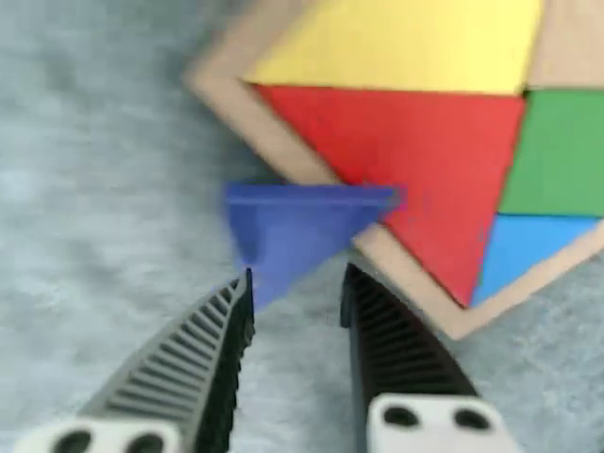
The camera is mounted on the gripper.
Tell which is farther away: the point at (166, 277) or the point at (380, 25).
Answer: The point at (166, 277)
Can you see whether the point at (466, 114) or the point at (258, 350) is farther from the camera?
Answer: The point at (258, 350)
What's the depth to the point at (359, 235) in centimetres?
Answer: Approx. 12.4 cm
